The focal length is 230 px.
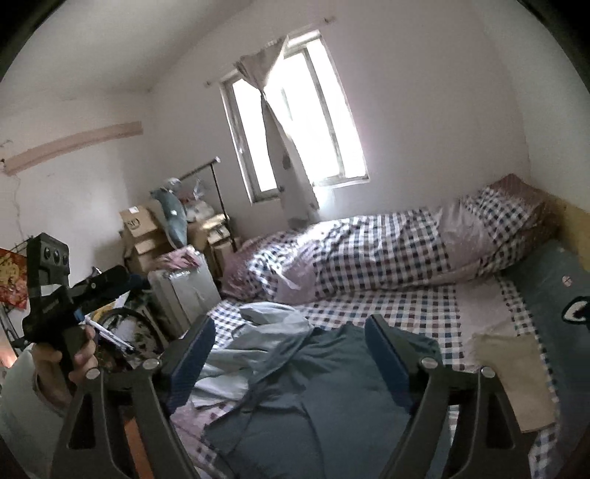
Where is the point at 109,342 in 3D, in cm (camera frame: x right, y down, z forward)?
(-136.7, 65.4, 119.9)

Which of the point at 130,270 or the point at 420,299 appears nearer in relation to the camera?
the point at 420,299

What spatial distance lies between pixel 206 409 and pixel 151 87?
3.14 metres

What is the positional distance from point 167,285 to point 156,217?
67.4 cm

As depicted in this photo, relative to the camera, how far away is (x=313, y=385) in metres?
0.61

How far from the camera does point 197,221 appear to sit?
71.69 inches

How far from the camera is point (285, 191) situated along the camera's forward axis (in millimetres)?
1495

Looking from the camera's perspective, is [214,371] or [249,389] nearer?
[249,389]

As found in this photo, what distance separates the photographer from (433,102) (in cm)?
89.6

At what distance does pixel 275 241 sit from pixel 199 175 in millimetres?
977

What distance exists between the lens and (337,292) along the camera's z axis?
1067 mm

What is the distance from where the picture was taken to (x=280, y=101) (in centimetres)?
136.7

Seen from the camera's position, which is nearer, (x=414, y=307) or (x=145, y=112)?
(x=414, y=307)

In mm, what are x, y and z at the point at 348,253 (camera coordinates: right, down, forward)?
(266, -10, 1034)

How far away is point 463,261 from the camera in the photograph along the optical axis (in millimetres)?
770

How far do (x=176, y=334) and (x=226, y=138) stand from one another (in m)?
1.69

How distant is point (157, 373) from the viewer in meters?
0.06
